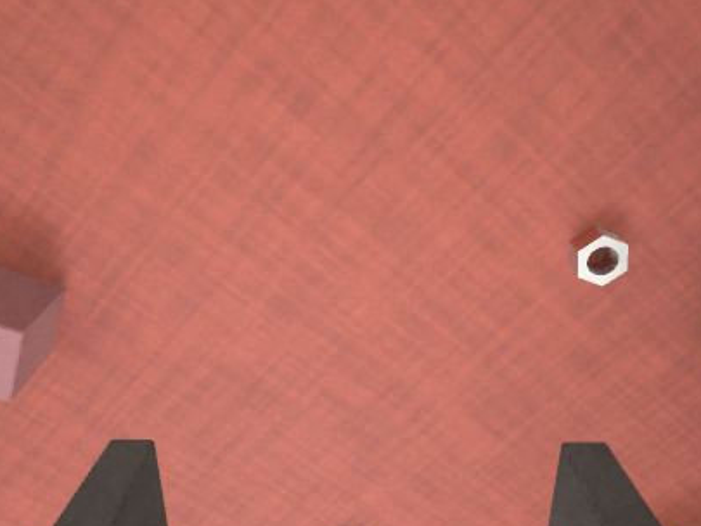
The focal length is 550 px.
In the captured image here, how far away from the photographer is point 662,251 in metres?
0.188

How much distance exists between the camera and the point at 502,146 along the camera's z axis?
6.71 inches

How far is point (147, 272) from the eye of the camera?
188mm

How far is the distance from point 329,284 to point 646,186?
0.109 meters

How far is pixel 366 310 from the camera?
196 millimetres

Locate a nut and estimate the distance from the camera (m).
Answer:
(606,263), 0.185 m

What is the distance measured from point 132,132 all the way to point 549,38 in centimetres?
12.9

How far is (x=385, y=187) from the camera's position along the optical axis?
0.176m

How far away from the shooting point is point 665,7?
15.3 cm

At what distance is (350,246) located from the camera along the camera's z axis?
0.607 feet

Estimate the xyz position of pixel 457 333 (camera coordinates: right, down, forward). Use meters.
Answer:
(0.039, 0.025, 0.201)

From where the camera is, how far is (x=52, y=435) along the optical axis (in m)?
0.219

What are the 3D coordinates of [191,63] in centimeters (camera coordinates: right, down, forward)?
(-4.7, -5.9, 15.8)
